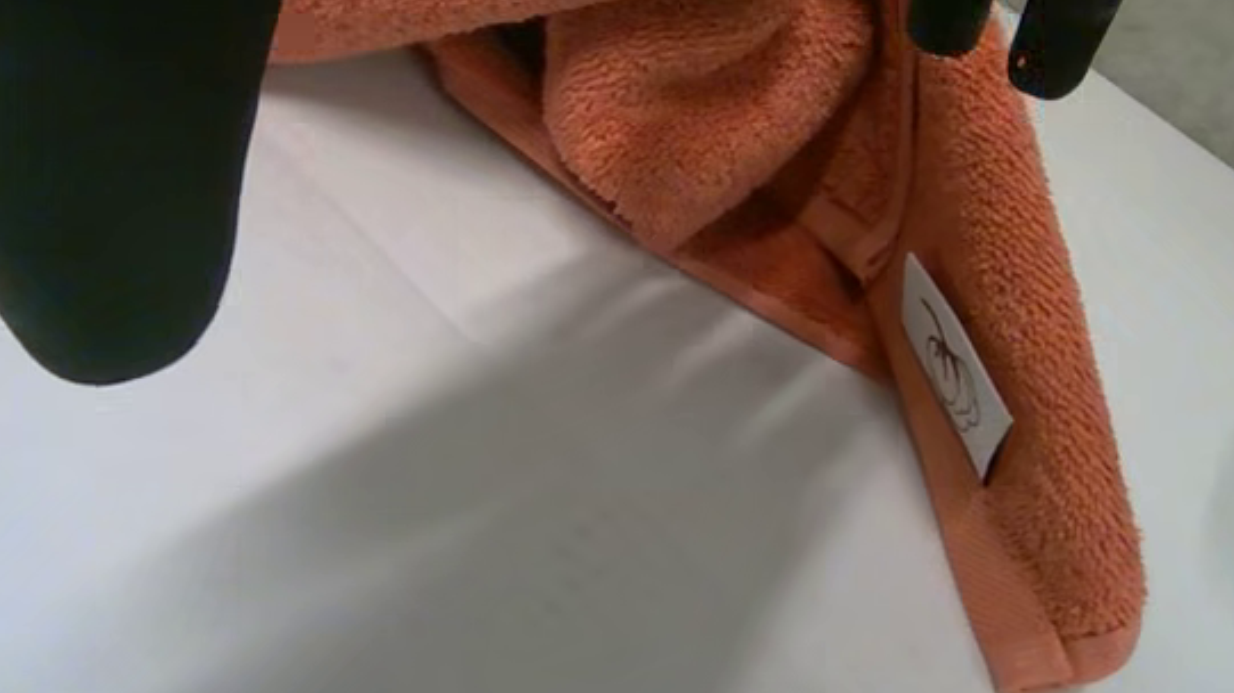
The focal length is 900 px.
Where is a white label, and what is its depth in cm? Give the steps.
Pixel: (945, 352)
Edges: (905, 278), (996, 447)
Apparent size = √((996 − 905)² + (447 − 278)²) = 192 px
Real size ≈ 4.9 cm
Depth = focal length × real size / apparent size = 900 × 4.9 / 192 = 23.0 cm
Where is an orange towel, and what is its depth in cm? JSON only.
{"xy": [758, 124], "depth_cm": 22.9}
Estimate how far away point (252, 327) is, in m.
0.19
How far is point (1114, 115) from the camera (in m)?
0.55
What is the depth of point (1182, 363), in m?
0.34
